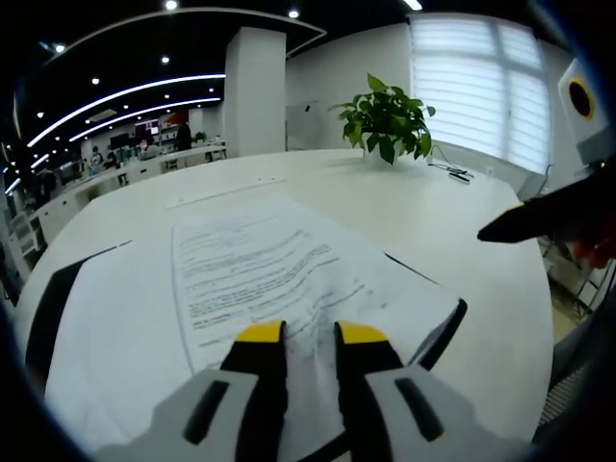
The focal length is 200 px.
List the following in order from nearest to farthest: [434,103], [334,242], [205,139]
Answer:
1. [334,242]
2. [434,103]
3. [205,139]

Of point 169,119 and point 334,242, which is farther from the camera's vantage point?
point 169,119

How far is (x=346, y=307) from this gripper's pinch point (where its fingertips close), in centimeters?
2.8

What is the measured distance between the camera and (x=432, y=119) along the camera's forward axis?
1698 mm

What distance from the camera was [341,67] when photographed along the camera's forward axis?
91.25 inches

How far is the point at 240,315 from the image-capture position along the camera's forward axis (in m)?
0.124

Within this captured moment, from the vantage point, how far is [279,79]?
89.80 inches

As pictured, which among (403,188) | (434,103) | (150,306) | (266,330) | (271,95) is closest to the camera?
(266,330)

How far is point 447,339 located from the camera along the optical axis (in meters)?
0.107

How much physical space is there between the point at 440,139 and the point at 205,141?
197.15 inches

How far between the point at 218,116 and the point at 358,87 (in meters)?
5.412

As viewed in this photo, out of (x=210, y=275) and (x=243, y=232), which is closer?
(x=210, y=275)

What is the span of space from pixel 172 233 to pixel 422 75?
2.667 metres

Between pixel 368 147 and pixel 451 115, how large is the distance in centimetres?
181.4

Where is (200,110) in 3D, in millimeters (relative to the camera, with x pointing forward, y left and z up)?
(5109, 3638, 3998)

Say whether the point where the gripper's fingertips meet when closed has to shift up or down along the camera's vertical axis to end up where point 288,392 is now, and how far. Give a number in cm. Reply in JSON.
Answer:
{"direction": "down", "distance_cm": 2.3}

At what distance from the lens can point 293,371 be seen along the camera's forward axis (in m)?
0.090

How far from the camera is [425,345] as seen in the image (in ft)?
0.331

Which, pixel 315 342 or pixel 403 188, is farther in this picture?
pixel 403 188

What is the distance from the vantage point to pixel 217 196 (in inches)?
15.05

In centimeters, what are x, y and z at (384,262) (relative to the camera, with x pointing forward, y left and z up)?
(17.7, -6.8, -2.9)

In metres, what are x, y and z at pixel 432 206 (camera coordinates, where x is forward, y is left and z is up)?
(0.348, -0.242, 0.048)

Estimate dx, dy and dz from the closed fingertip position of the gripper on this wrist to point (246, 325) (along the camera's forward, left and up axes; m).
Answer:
(0.001, 0.045, -0.003)

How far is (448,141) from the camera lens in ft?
5.431

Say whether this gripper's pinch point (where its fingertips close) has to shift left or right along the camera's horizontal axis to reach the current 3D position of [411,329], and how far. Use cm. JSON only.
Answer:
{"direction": "right", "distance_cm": 6.3}

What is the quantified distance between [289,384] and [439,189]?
1.907 ft

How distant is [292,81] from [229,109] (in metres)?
1.666
